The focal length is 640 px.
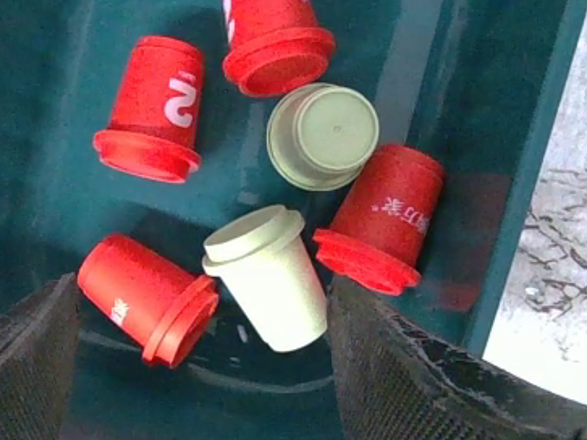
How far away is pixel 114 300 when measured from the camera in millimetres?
207

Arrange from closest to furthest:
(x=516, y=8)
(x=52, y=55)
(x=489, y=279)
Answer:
(x=489, y=279) < (x=516, y=8) < (x=52, y=55)

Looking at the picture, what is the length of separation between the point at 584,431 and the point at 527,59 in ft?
0.442

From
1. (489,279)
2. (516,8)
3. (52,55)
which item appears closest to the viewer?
(489,279)

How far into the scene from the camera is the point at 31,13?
199 mm

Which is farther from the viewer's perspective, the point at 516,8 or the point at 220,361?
the point at 220,361

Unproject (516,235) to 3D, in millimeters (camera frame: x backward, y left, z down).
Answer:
(-169, -56, 4)

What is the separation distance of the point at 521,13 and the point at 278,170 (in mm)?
87

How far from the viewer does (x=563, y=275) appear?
0.237 m

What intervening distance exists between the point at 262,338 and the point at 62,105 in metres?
0.113

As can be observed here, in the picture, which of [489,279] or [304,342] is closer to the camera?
[489,279]

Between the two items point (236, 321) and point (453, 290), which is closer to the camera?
point (453, 290)

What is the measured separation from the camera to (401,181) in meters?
0.205

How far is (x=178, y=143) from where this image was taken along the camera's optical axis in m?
0.202

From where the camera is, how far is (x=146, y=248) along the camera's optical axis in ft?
0.723

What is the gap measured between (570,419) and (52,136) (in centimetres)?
20.0

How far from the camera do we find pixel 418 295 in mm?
214

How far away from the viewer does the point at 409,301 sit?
0.718 feet

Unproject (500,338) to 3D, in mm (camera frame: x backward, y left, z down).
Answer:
(-239, -74, 43)

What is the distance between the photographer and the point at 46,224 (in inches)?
9.03

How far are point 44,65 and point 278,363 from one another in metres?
0.137

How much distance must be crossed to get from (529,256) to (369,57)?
0.091 metres

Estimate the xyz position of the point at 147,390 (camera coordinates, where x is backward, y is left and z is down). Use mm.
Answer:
(-216, 51, 59)
